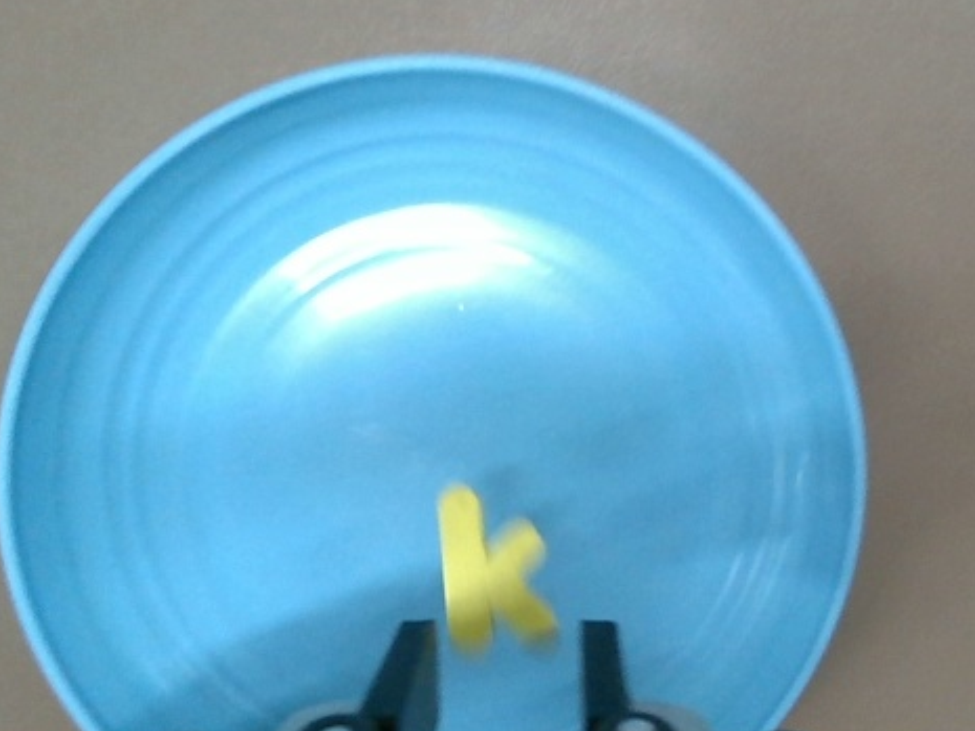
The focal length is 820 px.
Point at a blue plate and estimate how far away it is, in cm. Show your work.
Position in the image: (193, 373)
Edges: (27, 320), (849, 580)
Size in pixels = sqrt((849 - 27)**2 + (580 - 320)**2) = 862 px
True size ~ 19.6 cm
Depth = focal length * true size / size in pixels = 820 * 19.6 / 862 = 18.6 cm
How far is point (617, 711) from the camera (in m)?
0.12
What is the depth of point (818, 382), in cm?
19.6
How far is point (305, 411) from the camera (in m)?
0.20
